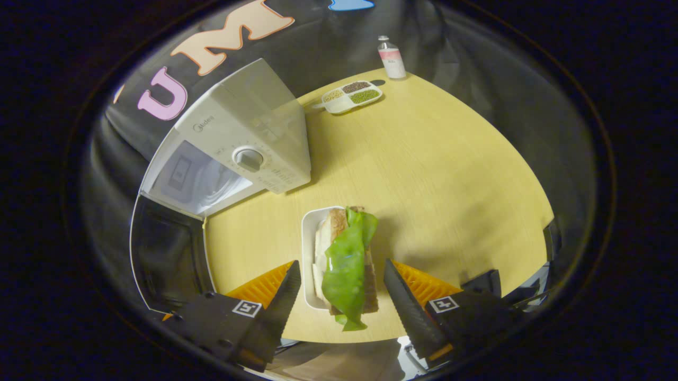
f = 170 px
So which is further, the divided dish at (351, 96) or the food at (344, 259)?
The divided dish
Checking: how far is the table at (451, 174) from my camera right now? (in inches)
Around 8.5 inches
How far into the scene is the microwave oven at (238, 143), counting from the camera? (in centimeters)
Around 18.0 centimeters
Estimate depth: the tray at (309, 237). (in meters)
Around 0.219 meters
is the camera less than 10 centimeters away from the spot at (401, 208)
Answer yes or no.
No
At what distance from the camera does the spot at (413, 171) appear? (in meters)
Around 0.243 meters
